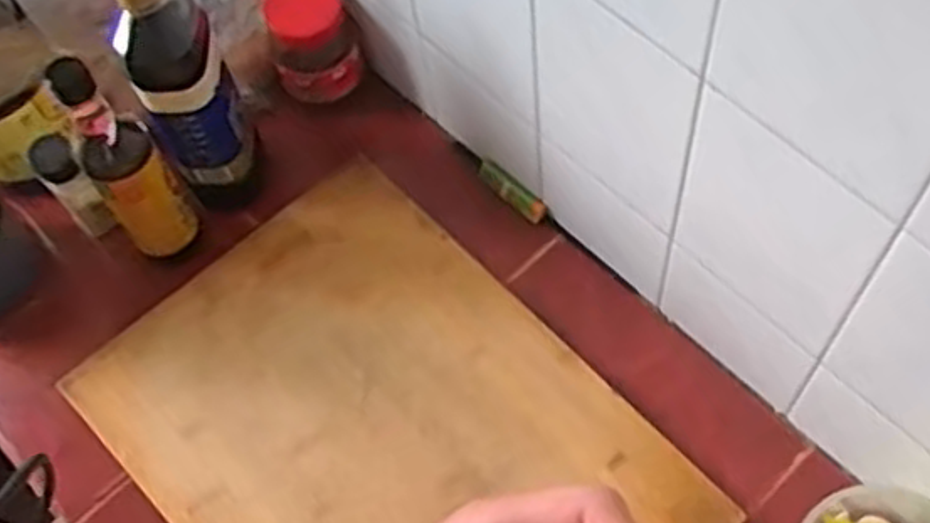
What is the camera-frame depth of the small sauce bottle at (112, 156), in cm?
81.6
